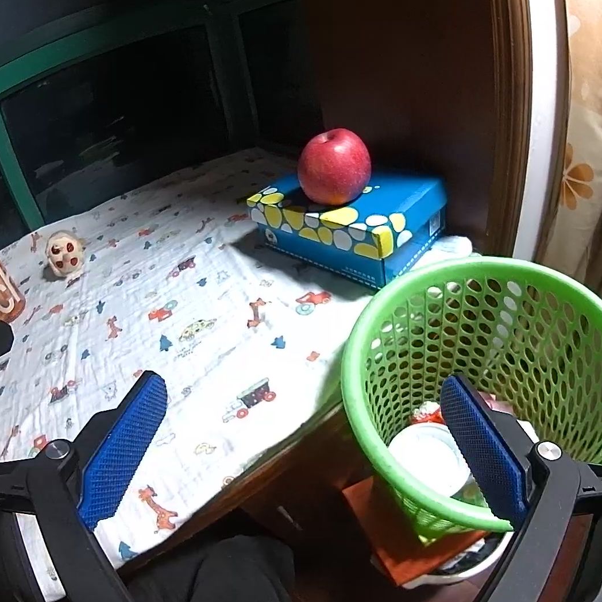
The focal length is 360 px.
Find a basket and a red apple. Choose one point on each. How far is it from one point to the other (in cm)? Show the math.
Basket: pixel (531, 337), depth ≈ 33.8 cm
Red apple: pixel (334, 169), depth ≈ 36.8 cm
Offset in the image plane ≈ 29.2 cm
Depth offset = 36.8 - 33.8 = 3.0 cm
Distance = √(offset in the image plane² + depth offset²) = √(29.2² + 3.0²) = 29.4 cm
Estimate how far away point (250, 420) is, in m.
0.296
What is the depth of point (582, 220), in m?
0.526
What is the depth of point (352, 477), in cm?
46.6
